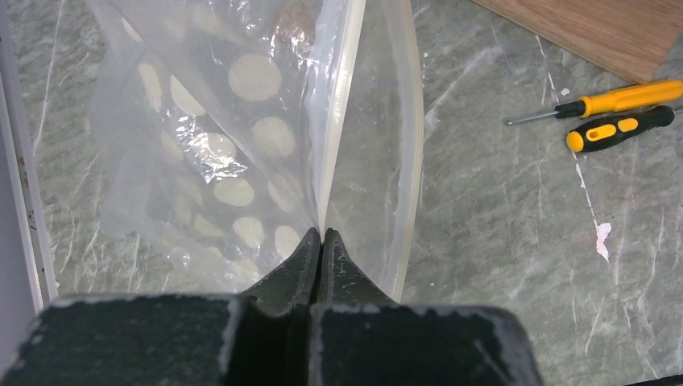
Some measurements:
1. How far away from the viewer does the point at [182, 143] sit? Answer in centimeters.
30.9 centimeters.
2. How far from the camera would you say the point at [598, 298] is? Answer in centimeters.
29.5 centimeters.
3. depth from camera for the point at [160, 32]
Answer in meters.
0.319 meters.
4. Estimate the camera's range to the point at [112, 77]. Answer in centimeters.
34.3 centimeters.
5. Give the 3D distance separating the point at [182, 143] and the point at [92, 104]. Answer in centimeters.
12.5 centimeters.
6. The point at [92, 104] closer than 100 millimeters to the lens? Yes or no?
No.
